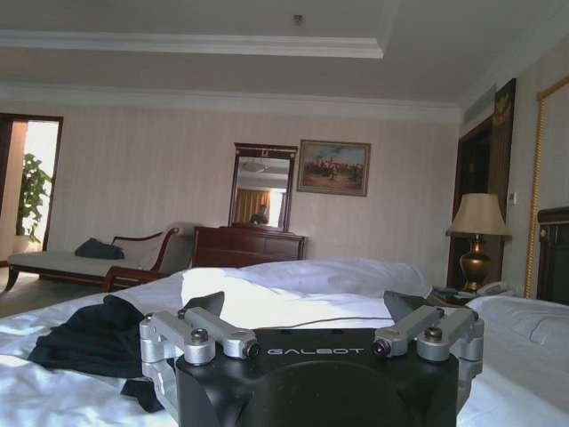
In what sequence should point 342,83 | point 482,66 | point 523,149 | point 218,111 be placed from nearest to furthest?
point 523,149 → point 482,66 → point 342,83 → point 218,111

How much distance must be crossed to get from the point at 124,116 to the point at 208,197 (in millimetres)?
1418

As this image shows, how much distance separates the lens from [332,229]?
3.79 metres

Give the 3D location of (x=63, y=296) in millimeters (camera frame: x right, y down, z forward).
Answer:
(-2155, 786, 3427)

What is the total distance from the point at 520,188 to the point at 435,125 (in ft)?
5.12

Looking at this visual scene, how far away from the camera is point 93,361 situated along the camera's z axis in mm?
650

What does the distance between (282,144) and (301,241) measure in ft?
3.85

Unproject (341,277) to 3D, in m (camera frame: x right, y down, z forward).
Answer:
(0.153, 0.161, 0.924)

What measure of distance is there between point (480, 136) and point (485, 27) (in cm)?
103.1

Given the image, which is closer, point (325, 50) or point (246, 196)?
point (325, 50)

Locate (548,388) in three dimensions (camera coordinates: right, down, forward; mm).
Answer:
(707, 459, 928)

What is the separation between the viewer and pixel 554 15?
2111mm

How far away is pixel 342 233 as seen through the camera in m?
3.77

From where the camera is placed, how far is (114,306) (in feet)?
2.77

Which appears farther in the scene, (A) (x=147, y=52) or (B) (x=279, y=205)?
(B) (x=279, y=205)

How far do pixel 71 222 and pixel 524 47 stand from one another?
4.72m

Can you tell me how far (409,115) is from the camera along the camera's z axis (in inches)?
147.10

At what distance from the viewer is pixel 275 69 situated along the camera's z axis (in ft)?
10.83

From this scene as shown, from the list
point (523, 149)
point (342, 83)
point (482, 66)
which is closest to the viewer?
point (523, 149)

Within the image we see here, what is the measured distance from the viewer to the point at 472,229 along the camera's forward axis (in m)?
2.37

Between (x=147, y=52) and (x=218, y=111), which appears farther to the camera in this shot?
(x=218, y=111)

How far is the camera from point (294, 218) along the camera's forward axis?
3.86m

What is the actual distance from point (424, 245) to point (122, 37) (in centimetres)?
353.2
